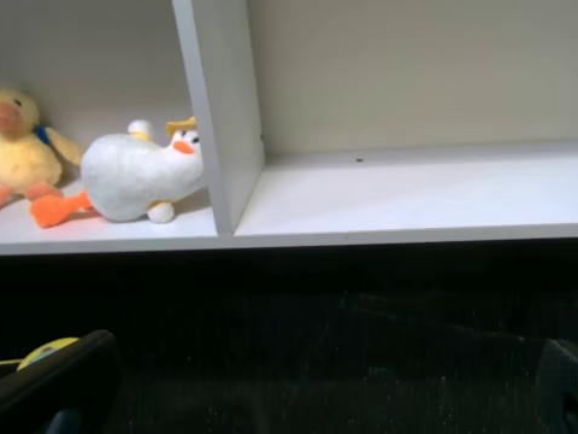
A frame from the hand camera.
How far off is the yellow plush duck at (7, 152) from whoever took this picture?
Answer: 420 millimeters
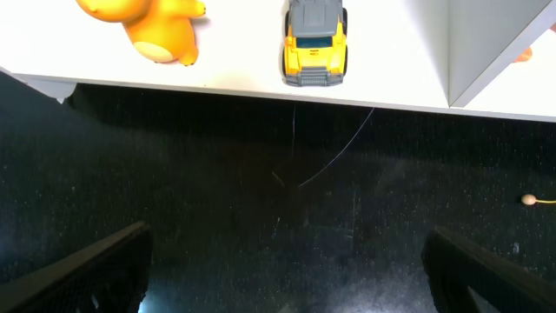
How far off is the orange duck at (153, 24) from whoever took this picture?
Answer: 261 millimeters
